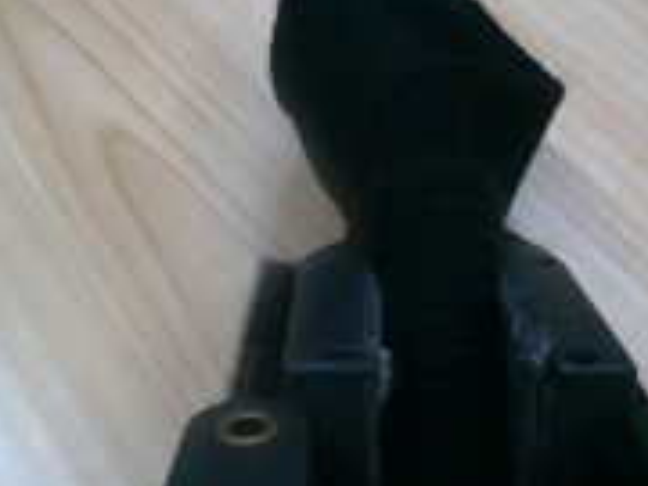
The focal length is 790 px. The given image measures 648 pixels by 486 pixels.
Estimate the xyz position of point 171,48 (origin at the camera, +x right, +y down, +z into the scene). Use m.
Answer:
(-0.030, -0.039, 0.159)

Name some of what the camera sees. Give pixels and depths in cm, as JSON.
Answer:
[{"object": "black sock", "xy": [415, 127], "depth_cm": 9.3}]

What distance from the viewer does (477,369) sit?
83 millimetres

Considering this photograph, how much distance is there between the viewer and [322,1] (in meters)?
0.10

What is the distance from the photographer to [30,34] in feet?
0.53

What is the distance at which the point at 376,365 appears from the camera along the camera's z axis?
73mm

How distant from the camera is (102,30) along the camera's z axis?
6.36 inches

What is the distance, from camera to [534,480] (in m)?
0.07

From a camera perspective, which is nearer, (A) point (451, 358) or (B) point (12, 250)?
(A) point (451, 358)

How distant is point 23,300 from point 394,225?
2.76 inches

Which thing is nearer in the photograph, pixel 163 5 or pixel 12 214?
pixel 12 214

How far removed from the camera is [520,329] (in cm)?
8.0

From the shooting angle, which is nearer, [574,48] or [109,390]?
[109,390]

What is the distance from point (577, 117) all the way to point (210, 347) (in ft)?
0.27

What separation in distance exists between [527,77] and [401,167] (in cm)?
2.1

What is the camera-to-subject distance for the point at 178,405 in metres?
0.12

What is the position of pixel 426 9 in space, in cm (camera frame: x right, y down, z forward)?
(1.2, -2.8, 9.5)

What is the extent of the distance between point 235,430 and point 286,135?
8.6 cm
